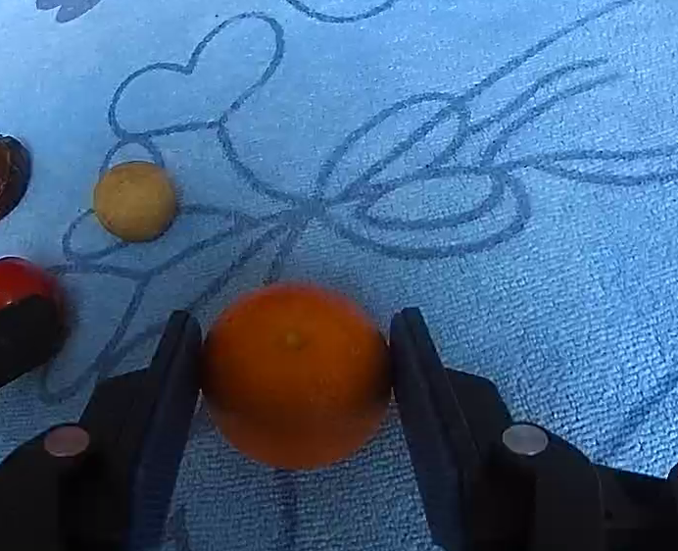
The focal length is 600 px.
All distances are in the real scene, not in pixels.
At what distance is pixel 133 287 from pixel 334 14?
13.3 centimetres

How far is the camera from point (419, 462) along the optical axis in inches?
3.71

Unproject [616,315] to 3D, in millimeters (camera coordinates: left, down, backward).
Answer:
(-66, 11, -134)

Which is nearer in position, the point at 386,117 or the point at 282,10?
the point at 386,117

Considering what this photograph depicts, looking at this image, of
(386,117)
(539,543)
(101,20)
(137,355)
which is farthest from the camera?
(101,20)

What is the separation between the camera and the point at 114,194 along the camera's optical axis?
0.572 feet

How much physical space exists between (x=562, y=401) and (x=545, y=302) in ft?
0.08

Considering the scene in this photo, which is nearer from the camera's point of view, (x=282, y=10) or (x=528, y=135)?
(x=528, y=135)

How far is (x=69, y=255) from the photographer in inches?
7.39

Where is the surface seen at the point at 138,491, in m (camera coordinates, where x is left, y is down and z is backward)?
(0.026, 0.030, -0.075)

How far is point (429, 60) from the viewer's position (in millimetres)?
198

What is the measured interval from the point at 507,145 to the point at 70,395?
0.476 ft

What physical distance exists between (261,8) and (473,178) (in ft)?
0.43

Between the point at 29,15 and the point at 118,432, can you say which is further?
the point at 29,15

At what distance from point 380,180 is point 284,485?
90mm

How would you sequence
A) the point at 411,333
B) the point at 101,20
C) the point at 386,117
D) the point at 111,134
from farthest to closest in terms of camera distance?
the point at 101,20
the point at 111,134
the point at 386,117
the point at 411,333

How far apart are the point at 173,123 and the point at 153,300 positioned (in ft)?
0.25

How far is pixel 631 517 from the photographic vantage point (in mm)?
71

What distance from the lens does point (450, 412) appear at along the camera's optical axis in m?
0.09

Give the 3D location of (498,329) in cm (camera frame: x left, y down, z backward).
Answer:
(-3.8, 1.4, -14.1)

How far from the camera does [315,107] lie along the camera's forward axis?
0.649 feet

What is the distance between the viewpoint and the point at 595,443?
0.390 ft

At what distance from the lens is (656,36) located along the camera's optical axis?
0.18 metres
